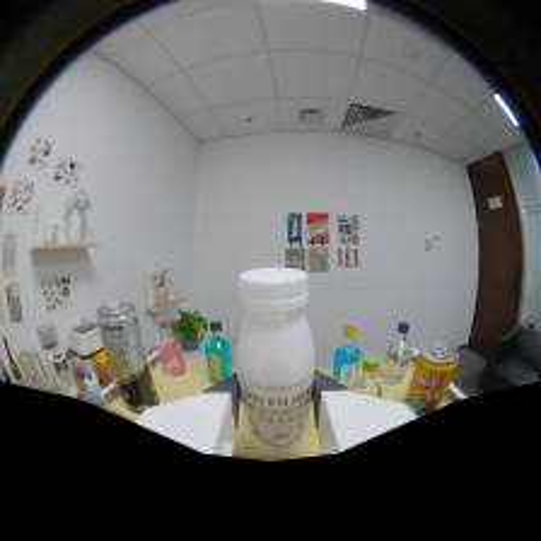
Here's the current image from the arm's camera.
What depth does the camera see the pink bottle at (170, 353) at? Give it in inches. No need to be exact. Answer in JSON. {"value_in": 12}
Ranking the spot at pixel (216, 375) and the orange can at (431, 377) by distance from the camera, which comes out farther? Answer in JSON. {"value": "spot at pixel (216, 375)"}
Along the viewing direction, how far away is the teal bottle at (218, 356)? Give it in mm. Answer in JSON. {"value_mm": 282}
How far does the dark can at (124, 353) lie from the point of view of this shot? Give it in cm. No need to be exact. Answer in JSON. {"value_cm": 18}
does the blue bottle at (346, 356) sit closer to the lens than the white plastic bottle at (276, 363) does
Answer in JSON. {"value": false}
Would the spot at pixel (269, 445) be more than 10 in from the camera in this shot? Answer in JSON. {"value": false}
